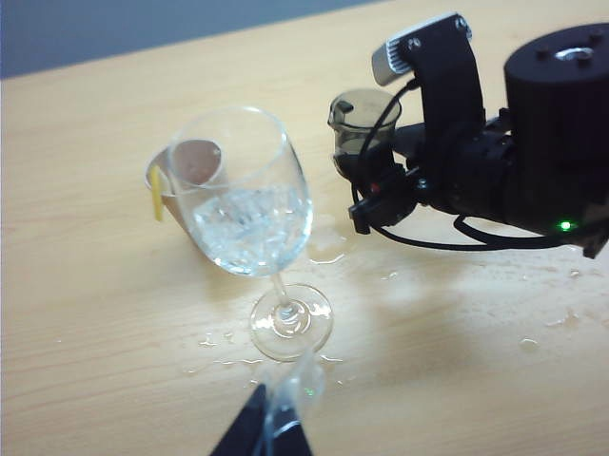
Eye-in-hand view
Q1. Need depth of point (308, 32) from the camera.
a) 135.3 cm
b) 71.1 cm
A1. b) 71.1 cm

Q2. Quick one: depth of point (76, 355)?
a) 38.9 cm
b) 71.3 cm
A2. a) 38.9 cm

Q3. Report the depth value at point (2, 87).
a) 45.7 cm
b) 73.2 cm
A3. b) 73.2 cm

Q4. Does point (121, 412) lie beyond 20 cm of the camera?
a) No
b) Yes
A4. b) Yes

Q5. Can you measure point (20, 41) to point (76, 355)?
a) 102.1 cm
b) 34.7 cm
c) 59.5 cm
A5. c) 59.5 cm

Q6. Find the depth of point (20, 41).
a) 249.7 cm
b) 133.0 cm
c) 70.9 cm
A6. c) 70.9 cm

